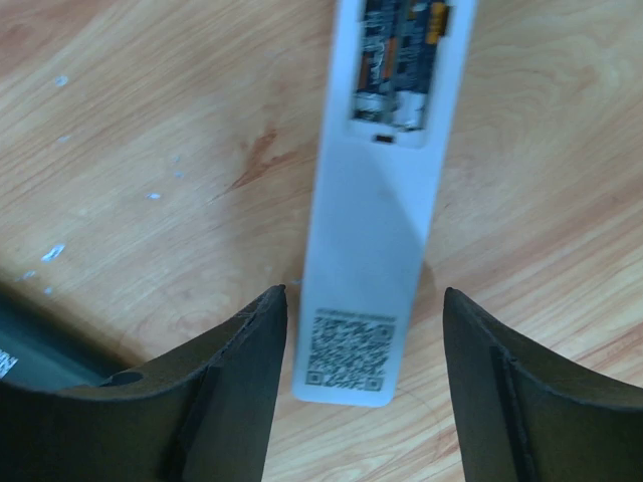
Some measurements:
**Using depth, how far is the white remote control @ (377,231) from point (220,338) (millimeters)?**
51 mm

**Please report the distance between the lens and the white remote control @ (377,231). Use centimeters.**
12.3 cm

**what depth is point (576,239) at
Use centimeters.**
15.3 cm

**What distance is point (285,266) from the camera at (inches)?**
6.0 in

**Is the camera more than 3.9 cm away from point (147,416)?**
Yes

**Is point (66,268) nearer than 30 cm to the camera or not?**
Yes

